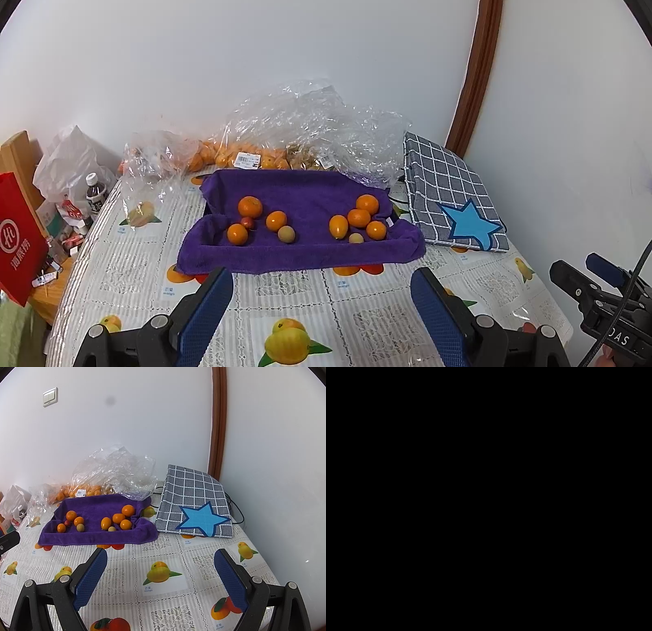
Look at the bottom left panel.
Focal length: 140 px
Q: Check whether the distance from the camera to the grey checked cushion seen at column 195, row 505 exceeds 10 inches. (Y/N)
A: Y
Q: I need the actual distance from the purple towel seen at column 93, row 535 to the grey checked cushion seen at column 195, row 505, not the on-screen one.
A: 13.3 inches
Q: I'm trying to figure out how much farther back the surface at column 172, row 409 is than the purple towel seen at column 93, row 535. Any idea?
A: 8.4 inches
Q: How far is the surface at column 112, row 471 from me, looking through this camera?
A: 22.7 inches
